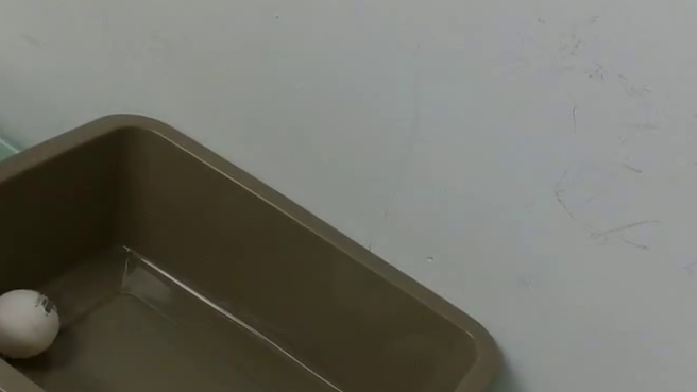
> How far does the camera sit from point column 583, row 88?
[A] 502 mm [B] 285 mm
A
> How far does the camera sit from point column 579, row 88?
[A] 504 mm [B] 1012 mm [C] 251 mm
A
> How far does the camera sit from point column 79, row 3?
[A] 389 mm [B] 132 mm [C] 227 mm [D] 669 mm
D
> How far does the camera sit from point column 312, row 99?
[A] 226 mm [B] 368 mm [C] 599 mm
C
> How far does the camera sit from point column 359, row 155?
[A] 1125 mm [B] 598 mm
B
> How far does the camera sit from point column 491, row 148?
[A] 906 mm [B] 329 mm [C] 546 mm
C
